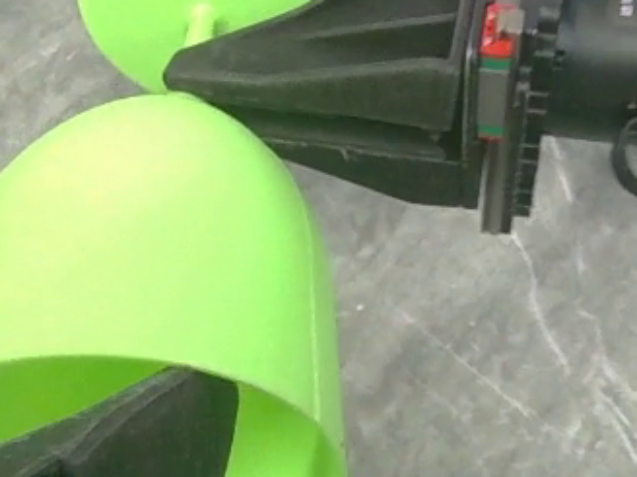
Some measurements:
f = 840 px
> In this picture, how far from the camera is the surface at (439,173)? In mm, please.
That's 240 mm.
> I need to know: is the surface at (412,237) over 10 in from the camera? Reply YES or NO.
YES.
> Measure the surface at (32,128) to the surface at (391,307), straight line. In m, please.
Approximately 0.188 m.
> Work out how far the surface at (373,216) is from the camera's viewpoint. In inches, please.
Maybe 17.0 in.
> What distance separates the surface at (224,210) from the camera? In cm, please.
Depth: 17.6 cm.
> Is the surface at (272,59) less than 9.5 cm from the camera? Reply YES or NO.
NO.
